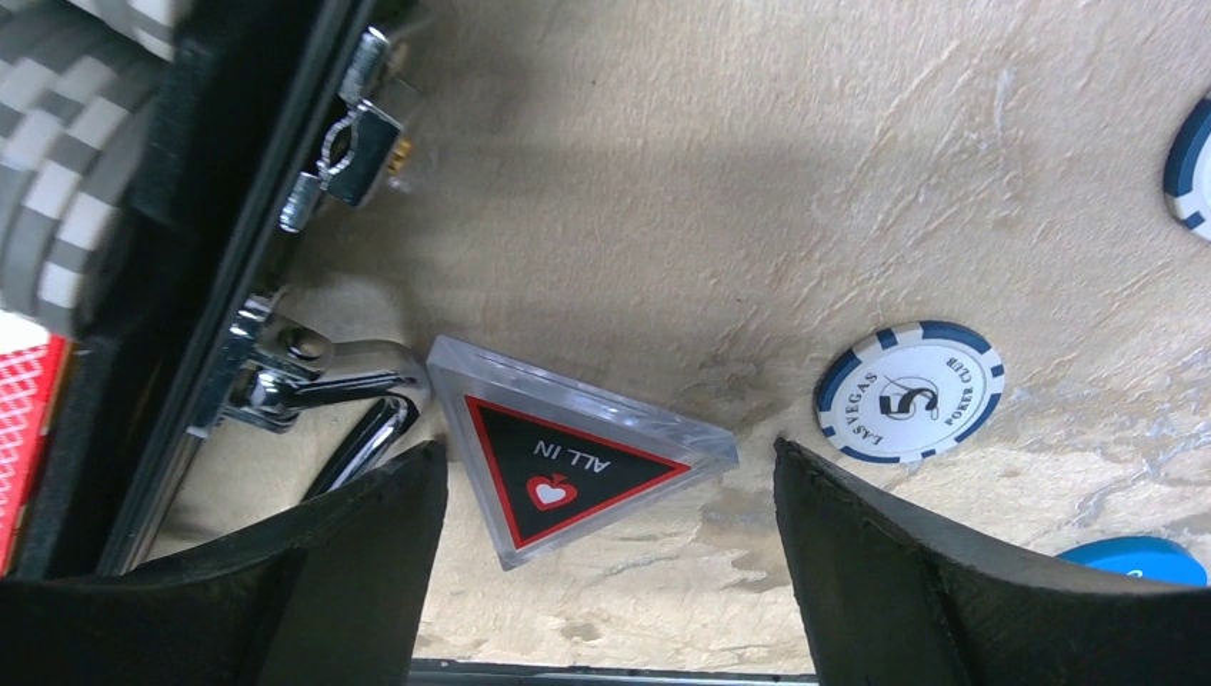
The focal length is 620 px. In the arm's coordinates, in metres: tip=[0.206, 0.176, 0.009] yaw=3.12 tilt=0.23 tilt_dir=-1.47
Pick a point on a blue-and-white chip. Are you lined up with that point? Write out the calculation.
Blue-and-white chip: at (910, 389)
Spot straight below the gripper: (609, 461)
Offset right in the picture ≈ 0.067 m
Offset up in the picture ≈ 0.021 m
Picture right, in the arm's axes = (cos(yaw), sin(yaw)) = (cos(3.12), sin(3.12)) = (-1.000, 0.022)
Picture up, in the arm's axes = (-sin(yaw), cos(yaw)) = (-0.022, -1.000)
Move = offset right × picture right + offset up × picture up = 0.067 × (-1.000, 0.022) + 0.021 × (-0.022, -1.000) = (-0.067, -0.020) m
Target = tip + move = (0.206, 0.176) + (-0.067, -0.020) = (0.139, 0.156) m
Length of the move = √((-0.067)² + (-0.020)²) = 0.070 m
Lined up (within 0.02 m)? 0.070 ≥ 0.02, so no
